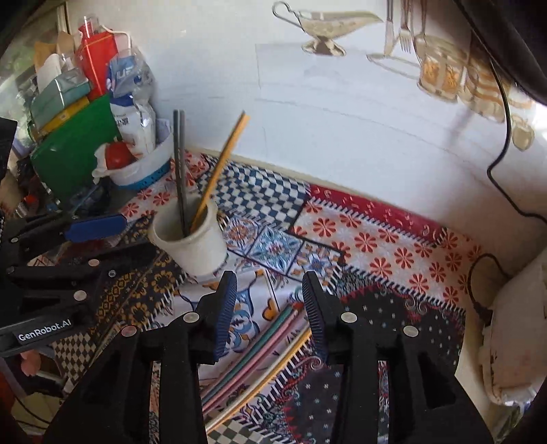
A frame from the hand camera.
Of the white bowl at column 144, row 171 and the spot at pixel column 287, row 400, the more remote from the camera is the white bowl at column 144, row 171.
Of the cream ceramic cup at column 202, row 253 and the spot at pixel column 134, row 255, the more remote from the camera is the cream ceramic cup at column 202, row 253.
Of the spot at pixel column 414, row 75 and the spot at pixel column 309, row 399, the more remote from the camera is the spot at pixel column 309, row 399.
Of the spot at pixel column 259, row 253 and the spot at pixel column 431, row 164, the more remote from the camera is the spot at pixel column 259, row 253.
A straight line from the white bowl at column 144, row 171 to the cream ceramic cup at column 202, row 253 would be 25.3 cm long.
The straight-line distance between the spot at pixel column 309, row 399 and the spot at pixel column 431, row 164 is 34.3 cm.
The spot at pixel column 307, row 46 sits 19.1 cm from the camera.
